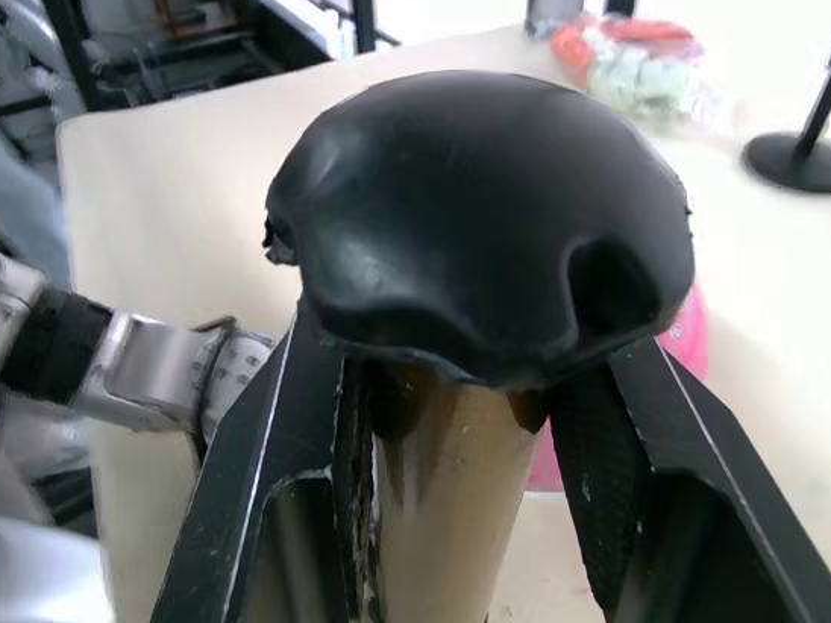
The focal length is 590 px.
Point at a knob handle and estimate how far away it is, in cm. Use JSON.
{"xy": [481, 220], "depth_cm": 5.7}
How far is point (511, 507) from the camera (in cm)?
9.5
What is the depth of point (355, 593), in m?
0.066
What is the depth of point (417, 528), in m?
0.093
